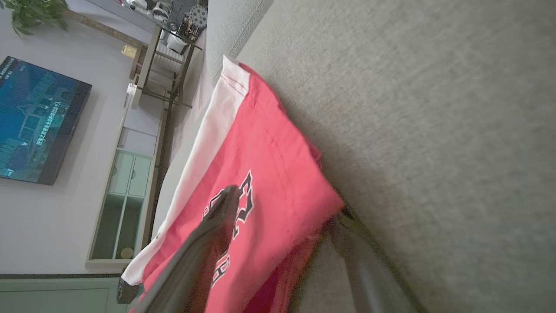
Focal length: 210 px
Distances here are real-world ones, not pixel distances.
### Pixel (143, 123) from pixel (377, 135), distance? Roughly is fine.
9 ft.

